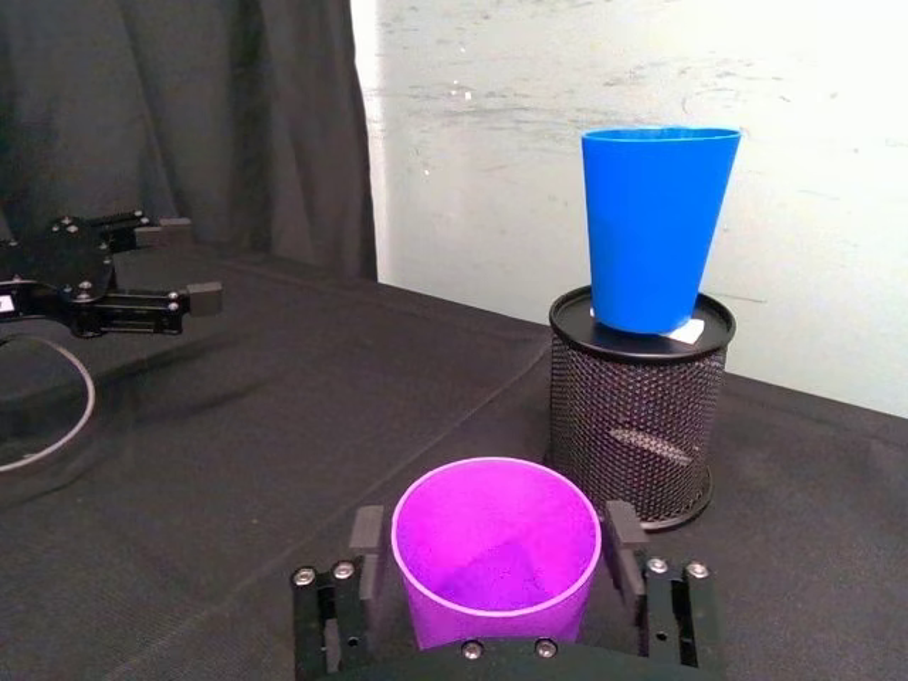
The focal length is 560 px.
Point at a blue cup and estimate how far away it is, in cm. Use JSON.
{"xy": [656, 229], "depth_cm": 21.8}
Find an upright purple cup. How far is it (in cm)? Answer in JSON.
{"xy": [495, 561], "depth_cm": 17.4}
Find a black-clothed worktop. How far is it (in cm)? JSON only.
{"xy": [285, 427], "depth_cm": 36.5}
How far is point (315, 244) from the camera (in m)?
0.927
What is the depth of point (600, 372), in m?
0.241
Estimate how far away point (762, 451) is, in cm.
32.5
